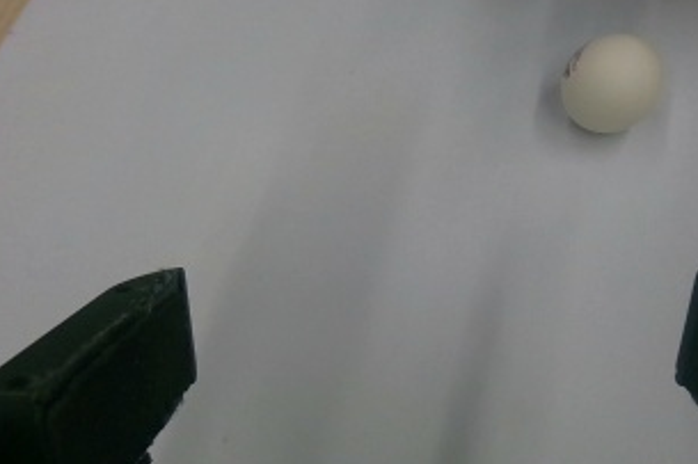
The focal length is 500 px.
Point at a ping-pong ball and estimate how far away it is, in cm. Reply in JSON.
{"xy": [612, 76], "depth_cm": 19.5}
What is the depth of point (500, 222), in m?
0.220
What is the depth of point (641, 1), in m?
0.250
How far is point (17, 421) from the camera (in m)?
0.052
